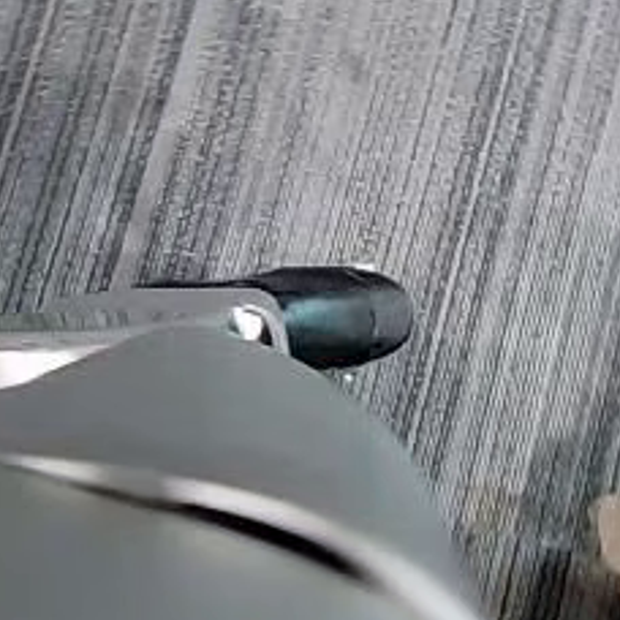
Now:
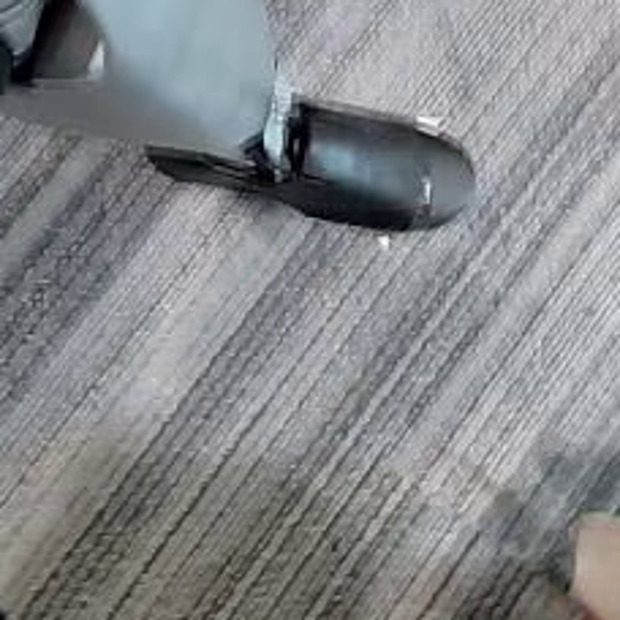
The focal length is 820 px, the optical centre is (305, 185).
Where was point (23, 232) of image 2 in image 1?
hidden
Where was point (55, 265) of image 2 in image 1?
hidden
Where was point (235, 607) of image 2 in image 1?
out of view
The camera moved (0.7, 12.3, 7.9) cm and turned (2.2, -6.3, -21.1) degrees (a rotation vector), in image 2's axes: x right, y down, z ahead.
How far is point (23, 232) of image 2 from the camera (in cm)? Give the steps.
In image 1: hidden, so can't triangulate
Estimated depth ≈ 51.2 cm
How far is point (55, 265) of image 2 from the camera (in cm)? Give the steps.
In image 1: hidden, so can't triangulate
Estimated depth ≈ 51.1 cm
